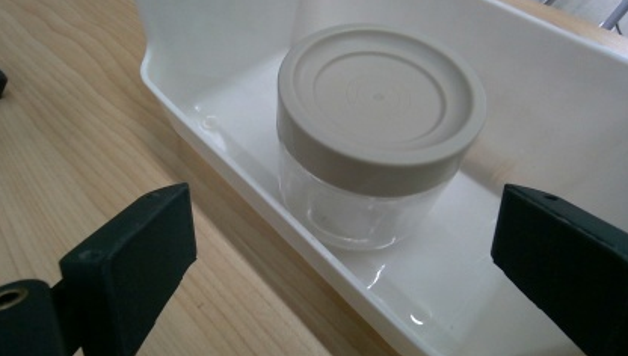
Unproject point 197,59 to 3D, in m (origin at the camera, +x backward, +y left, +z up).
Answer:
(-0.213, 0.076, 0.077)

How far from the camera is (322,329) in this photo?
159 mm

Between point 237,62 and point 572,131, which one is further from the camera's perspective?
point 237,62

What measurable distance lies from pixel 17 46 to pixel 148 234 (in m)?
0.31

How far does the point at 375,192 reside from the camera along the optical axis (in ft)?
0.37

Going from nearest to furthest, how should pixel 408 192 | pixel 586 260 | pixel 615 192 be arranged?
pixel 586 260
pixel 408 192
pixel 615 192

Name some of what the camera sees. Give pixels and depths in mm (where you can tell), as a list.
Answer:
- white tray (221, 139)
- jar (376, 133): 112 mm

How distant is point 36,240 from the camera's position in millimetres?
176

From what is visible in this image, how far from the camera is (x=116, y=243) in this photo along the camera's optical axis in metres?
0.06

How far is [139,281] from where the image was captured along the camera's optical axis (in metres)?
0.07

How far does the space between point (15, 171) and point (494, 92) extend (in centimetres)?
28.9

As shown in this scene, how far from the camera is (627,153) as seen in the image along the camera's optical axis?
0.15 m

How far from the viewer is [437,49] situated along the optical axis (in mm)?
136

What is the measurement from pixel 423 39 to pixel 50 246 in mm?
214

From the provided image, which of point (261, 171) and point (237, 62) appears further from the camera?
point (237, 62)

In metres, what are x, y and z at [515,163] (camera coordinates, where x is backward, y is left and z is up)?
(-0.194, -0.120, 0.009)

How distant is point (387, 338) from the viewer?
0.14 m

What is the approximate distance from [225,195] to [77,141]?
0.11m
